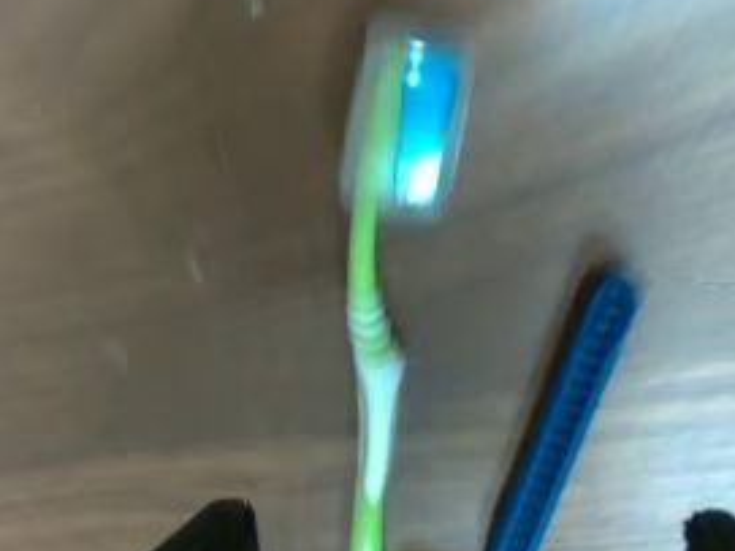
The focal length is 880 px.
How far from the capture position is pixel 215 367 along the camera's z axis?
22.8cm

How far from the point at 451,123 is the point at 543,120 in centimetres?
2.1

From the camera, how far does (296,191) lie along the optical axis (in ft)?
0.681

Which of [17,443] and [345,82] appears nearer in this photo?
[345,82]

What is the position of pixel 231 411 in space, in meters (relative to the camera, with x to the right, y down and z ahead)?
(-0.033, 0.034, 0.232)

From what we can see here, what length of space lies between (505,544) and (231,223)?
10.8 cm

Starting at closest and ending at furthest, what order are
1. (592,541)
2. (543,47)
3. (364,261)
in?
(543,47), (364,261), (592,541)

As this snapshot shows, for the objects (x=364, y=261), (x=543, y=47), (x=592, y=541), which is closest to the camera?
(x=543, y=47)

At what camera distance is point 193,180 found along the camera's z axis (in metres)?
0.211

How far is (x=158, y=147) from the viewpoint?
20.9 cm

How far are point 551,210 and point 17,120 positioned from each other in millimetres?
125

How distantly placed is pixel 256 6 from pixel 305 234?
0.173 feet

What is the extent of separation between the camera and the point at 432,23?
0.188 metres

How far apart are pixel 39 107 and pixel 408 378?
10.7 cm

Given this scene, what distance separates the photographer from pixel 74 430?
0.794 feet

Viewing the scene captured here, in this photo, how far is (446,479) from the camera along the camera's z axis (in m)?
0.229

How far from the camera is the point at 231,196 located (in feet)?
0.691

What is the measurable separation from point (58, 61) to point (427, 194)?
0.089 metres

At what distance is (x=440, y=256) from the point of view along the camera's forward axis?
20.7 centimetres

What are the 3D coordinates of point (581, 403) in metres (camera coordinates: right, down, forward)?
(0.052, 0.031, 0.211)

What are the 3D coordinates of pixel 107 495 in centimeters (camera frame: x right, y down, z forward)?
(-6.8, 5.8, 24.8)

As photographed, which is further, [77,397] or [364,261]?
[77,397]

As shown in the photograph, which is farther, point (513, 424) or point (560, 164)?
point (513, 424)
